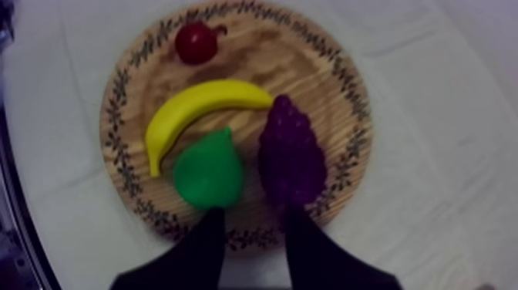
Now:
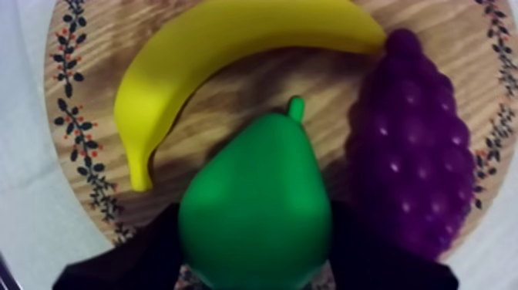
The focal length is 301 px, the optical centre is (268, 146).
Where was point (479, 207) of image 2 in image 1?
[349, 185]
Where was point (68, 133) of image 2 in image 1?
[113, 149]
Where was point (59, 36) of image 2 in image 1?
[110, 100]
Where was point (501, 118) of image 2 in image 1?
[355, 134]
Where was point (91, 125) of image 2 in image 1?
[127, 145]
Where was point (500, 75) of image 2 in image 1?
[351, 111]
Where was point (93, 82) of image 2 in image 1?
[129, 125]
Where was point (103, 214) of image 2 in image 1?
[130, 194]
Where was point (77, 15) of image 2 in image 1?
[121, 90]
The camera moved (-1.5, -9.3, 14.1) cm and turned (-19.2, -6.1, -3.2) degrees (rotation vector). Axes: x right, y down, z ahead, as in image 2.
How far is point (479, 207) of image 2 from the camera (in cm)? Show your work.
In image 1: (349, 185)
Lens distortion: too large to triangulate
Depth by eye ≈ 15.1 cm
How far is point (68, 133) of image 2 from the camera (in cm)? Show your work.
In image 1: (113, 149)
Lens distortion: too large to triangulate
Depth by eye ≈ 14.3 cm
